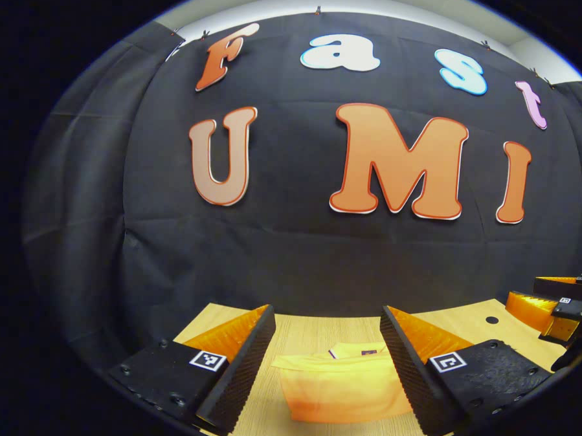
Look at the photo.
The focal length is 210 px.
Which of these two is further from the camera: the spot at pixel column 453, row 109, the table at pixel column 329, row 328? Tell me briefly.
The table at pixel column 329, row 328, by depth.

How far apart, point to point, are the table at pixel column 329, row 328 and the spot at pixel column 447, row 138? Tell me briefly.
That's roughly 0.675 m.

Range to the spot at pixel column 381, row 284? Tell me briefly.
Approximately 0.531 m.

What is the distance between the camera and the spot at pixel column 448, row 103? Tell me briefly.
I'd estimate 0.313 m.

Find the real distance, not the image one, between the spot at pixel column 210, row 186 and the spot at pixel column 453, row 109. Tell me briefly.
My estimate is 0.645 m.

